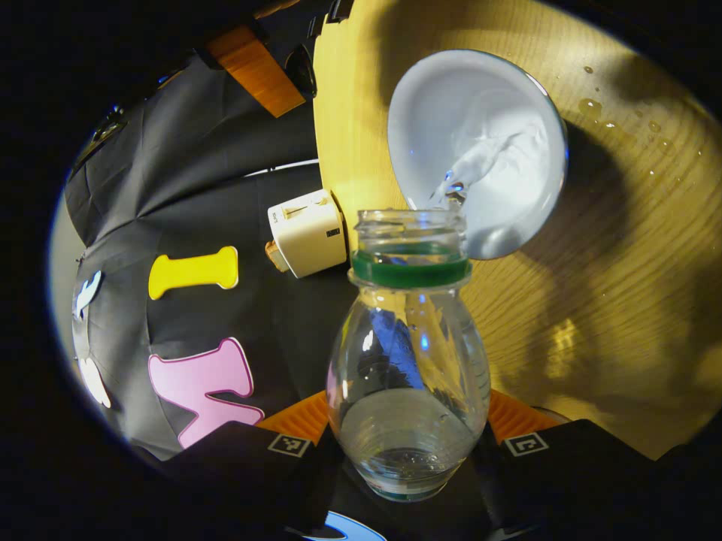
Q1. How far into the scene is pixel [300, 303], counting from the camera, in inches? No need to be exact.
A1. I'd say 21 in.

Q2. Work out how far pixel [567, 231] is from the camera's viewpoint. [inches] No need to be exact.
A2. That's 3 in.

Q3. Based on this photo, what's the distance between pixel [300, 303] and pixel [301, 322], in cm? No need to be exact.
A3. It comes to 5 cm.

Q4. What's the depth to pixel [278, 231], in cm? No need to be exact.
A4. Close to 45 cm.

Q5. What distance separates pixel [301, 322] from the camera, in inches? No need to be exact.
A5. 20 in, roughly.

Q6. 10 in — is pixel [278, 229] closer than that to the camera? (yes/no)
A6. No.

